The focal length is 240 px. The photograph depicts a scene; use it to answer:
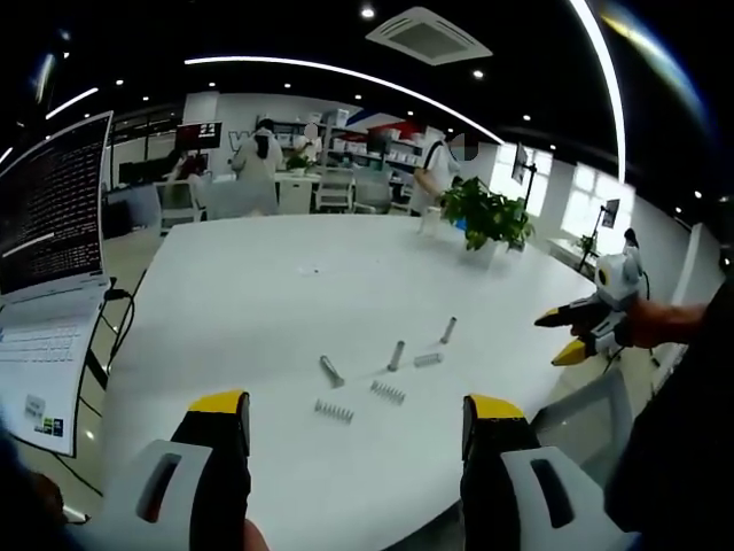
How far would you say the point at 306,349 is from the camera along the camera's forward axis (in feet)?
1.29

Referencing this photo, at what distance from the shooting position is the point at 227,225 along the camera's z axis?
89.7cm

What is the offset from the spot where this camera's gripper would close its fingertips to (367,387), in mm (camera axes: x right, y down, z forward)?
(7, 94, 228)

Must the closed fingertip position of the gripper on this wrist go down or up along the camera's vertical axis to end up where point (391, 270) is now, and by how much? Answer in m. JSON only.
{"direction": "up", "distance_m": 0.106}

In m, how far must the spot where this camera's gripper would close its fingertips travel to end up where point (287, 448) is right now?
0.20

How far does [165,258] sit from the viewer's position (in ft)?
1.90

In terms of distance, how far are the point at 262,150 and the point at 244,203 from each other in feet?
4.14

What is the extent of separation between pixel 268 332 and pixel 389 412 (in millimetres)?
249

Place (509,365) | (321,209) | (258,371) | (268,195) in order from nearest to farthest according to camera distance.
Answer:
(258,371), (509,365), (268,195), (321,209)

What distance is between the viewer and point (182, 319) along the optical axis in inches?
15.14

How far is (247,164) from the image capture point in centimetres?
202.7

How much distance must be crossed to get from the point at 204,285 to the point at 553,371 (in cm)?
84.6

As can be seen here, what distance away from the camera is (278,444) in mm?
238

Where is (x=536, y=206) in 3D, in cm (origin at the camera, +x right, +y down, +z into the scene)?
(390.5, -178.6, 414.4)

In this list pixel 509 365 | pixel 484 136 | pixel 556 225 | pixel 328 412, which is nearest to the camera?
pixel 328 412

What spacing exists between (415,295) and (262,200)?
3.594 ft

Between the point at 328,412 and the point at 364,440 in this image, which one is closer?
the point at 364,440

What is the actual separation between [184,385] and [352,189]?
306.1 cm

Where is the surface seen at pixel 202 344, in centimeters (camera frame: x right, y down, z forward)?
(-27.3, 10.1, 34.7)

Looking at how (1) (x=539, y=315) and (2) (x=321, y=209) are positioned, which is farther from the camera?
(2) (x=321, y=209)

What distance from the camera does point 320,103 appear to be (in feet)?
14.74

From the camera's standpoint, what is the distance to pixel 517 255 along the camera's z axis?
1.22 meters

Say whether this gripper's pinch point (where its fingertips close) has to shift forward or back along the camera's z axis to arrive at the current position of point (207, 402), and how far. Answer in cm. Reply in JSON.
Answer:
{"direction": "back", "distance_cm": 4.1}

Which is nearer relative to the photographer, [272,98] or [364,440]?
[364,440]

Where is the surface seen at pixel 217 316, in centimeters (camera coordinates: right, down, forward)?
(-28.3, 5.9, 41.7)

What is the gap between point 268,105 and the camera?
408.1cm

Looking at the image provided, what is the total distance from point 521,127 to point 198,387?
6175mm
